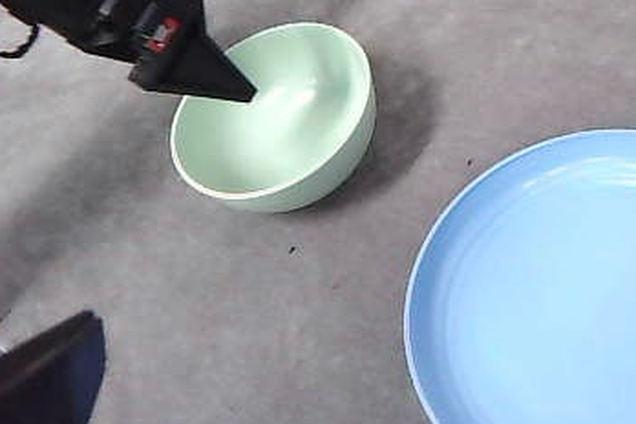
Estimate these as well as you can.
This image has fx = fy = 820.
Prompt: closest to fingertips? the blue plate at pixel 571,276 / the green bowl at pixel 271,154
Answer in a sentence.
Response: The blue plate — that one's closer.

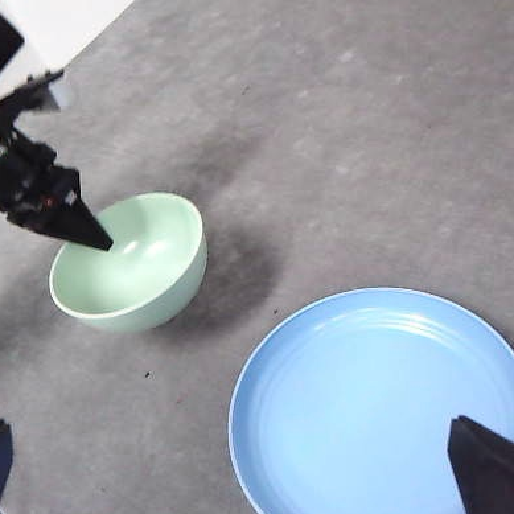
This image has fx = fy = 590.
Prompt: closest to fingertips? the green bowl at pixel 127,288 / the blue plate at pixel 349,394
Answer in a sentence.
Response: The blue plate — that one's closer.

